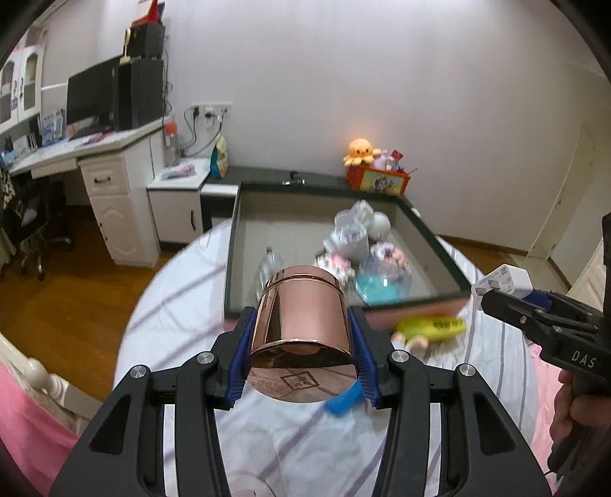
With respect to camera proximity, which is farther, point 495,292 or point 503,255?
point 503,255

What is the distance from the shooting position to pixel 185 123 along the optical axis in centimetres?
110.1

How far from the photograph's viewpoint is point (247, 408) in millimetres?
157

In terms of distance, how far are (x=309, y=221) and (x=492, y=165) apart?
6.280ft

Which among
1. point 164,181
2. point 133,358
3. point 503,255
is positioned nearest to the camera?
point 133,358

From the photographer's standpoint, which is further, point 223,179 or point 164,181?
point 223,179

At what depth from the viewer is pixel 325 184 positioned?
4.138 ft

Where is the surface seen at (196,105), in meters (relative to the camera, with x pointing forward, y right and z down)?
(1.047, -0.583, -0.820)

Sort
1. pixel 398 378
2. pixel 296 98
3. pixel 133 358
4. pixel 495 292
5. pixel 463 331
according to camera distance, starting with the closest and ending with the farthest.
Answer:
pixel 398 378 → pixel 495 292 → pixel 133 358 → pixel 463 331 → pixel 296 98

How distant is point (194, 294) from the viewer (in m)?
0.238

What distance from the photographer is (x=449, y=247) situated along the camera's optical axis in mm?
389

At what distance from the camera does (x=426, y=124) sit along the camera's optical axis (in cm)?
117.8

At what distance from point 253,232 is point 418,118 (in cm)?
139.9

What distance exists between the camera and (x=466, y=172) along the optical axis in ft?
4.535

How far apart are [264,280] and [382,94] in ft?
4.438

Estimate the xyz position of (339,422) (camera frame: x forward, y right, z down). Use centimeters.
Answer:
(15.8, 3.3, 14.3)

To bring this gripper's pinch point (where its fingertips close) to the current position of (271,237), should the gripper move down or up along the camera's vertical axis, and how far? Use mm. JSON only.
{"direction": "up", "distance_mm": 55}

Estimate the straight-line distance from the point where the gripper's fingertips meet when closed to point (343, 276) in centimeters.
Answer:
13.4

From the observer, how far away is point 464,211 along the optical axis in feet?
5.239

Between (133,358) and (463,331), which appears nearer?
(133,358)

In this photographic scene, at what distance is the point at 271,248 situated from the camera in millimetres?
311

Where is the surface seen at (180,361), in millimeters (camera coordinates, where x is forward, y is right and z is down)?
(176, -108, 100)

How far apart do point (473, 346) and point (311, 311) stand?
276 mm

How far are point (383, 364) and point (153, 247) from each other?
135.1 centimetres

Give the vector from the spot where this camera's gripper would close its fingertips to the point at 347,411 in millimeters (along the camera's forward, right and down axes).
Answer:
(35, 41, 103)

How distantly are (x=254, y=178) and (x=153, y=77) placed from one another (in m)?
0.825

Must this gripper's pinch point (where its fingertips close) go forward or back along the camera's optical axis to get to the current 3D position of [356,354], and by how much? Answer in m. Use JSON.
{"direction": "back", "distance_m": 0.043}
